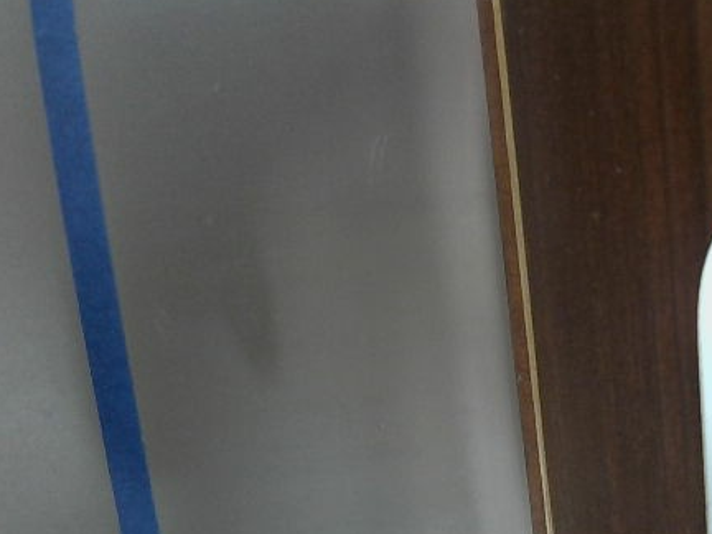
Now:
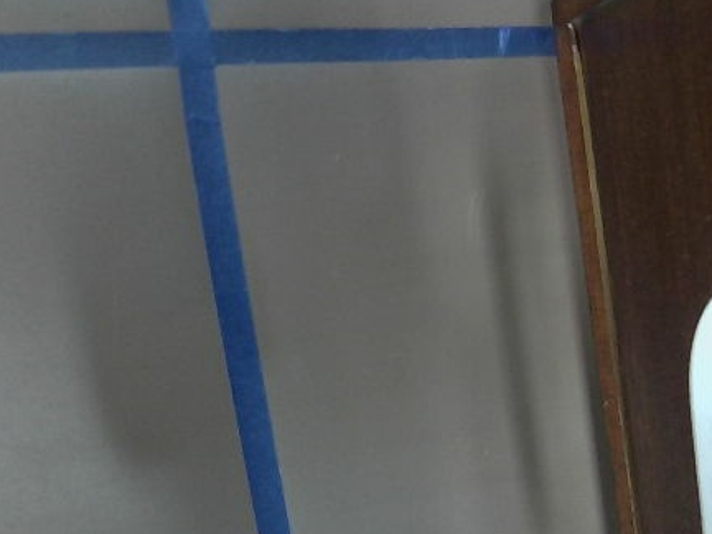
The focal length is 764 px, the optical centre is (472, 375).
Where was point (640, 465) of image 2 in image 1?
[550, 447]
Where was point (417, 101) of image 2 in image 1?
[312, 30]
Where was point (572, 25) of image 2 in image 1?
out of view
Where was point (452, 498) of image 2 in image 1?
[343, 475]
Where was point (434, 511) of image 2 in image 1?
[322, 489]
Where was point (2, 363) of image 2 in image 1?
out of view
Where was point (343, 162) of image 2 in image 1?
[223, 94]
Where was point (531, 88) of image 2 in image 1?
[445, 24]
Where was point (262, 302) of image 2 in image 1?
[124, 248]
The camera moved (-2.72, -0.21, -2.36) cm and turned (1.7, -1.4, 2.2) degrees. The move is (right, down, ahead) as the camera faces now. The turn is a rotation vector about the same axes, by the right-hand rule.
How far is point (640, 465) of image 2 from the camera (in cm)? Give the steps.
In image 1: (550, 447)
Lens distortion: small
Without the rotation = (550, 447) rotated by (-1.7, 1.4, -2.2) degrees = (572, 467)
Parallax in x = 572 - 640 = -68 px
Pixels from centre = 572 - 472 = 100 px
Depth = (focal length * move right - pixels from centre * move ahead) / parallax = (764 * (-2.72) - 100 * (-2.36)) / (-68) = (-2078.08 - (-236)) / (-68) = -1842.08 / (-68) = 27.1 cm
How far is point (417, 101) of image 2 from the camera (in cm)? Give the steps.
In image 1: (312, 30)
Lens distortion: small
Without the rotation = (312, 30) rotated by (-1.7, 1.4, -2.2) degrees = (321, 64)
Parallax in x = 321 - 417 = -96 px
Pixels from centre = 321 - 472 = -151 px
Depth = (focal length * move right - pixels from centre * move ahead) / parallax = (764 * (-2.72) - (-151) * (-2.36)) / (-96) = (-2078.08 - 356.36) / (-96) = -2434.44 / (-96) = 25.4 cm
